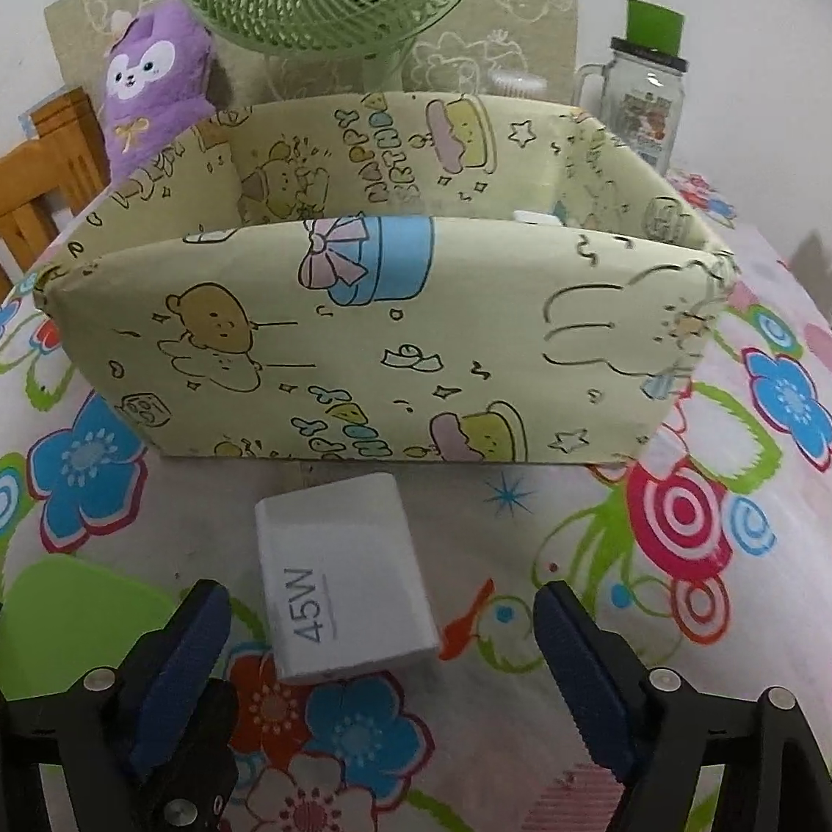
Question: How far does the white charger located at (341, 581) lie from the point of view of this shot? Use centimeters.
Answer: I'd say 12.3 cm.

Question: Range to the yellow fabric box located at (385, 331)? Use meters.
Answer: 0.106 m.

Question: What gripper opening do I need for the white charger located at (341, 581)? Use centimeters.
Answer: My estimate is 4.4 cm.

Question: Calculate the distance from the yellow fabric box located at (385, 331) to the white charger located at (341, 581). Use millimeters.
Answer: approx 68 mm

